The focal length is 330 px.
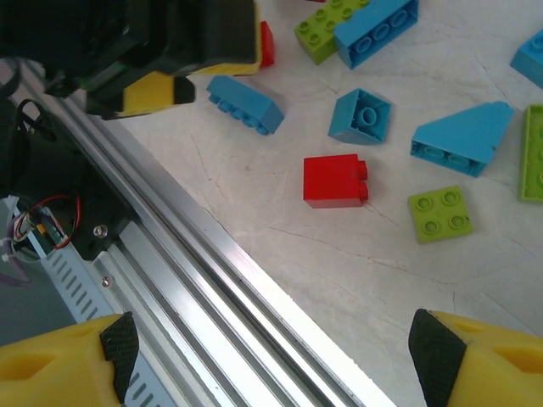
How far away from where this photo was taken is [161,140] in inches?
13.16

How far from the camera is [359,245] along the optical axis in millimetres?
246

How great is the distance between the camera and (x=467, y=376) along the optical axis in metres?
0.067

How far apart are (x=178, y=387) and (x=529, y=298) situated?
0.262 metres

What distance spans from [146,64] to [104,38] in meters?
0.019

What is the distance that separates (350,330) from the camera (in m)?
0.236

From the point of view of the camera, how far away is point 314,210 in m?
0.264

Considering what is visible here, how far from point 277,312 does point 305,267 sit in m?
0.041

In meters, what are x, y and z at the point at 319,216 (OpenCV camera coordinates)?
(0.041, 0.009, 0.261)

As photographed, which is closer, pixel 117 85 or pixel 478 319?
pixel 117 85

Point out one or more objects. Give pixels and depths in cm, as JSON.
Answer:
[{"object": "rail", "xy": [196, 280], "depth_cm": 28.9}]

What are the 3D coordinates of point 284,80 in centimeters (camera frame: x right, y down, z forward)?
(1.5, -11.1, 29.8)

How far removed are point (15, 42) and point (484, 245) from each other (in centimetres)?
27.8

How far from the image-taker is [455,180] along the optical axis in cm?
23.3

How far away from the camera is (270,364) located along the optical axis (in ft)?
0.824

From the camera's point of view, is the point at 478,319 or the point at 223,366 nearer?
the point at 478,319

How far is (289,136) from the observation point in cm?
28.5

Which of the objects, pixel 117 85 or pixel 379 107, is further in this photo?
pixel 379 107
